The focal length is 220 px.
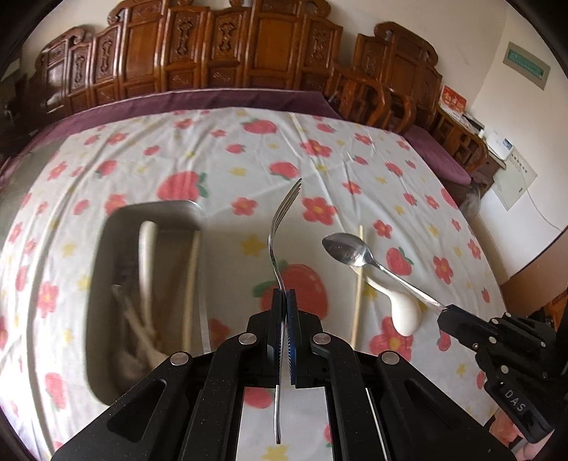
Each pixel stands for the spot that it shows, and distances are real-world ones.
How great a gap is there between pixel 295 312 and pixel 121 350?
0.20 metres

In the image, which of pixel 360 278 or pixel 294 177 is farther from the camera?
pixel 294 177

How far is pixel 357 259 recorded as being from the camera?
176 millimetres

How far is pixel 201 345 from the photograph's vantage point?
7.25 inches

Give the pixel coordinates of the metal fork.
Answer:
(275, 225)

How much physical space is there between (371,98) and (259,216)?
0.77 metres

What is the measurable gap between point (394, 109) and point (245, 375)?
1.05 m

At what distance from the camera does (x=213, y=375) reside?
0.186ft

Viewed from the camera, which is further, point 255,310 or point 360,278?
point 360,278

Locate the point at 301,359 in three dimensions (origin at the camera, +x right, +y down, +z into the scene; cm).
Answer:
(0.7, 4.7, 6.9)

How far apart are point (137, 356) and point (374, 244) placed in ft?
1.10

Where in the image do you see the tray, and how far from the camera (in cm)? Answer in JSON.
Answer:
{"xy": [107, 248], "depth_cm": 18.3}

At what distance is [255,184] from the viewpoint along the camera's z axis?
1.091ft

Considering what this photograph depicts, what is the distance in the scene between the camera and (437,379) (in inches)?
7.33

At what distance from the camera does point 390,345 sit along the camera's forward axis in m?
0.21

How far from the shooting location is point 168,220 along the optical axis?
237 millimetres

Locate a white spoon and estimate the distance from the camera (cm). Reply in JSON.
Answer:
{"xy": [145, 254], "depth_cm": 17.7}

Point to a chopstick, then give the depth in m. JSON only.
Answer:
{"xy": [192, 279], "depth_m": 0.224}

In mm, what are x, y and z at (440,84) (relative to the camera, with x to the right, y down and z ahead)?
(1090, -1046, 978)

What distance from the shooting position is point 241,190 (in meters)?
0.32
